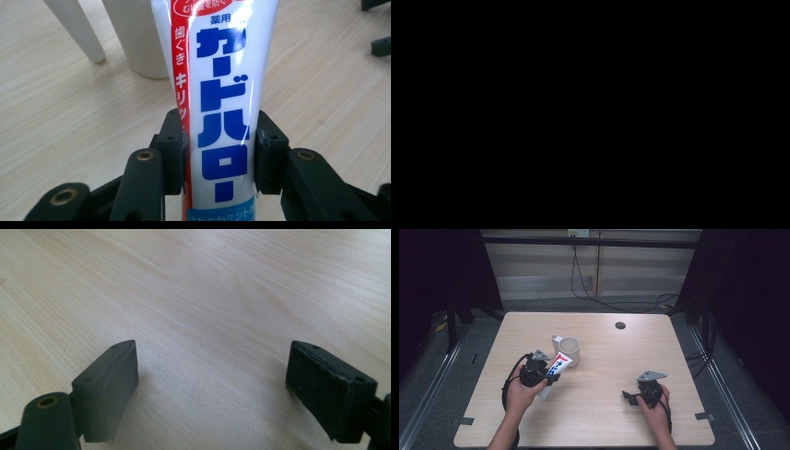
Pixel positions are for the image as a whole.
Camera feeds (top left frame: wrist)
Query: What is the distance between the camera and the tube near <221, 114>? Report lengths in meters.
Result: 0.082 m
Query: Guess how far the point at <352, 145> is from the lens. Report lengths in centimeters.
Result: 19.2 cm
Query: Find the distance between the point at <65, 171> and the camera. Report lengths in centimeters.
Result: 16.6 cm
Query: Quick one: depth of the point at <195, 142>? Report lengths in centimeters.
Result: 8.3 cm
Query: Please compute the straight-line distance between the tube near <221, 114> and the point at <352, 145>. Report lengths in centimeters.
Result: 18.2 cm
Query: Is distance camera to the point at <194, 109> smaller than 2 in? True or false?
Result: false
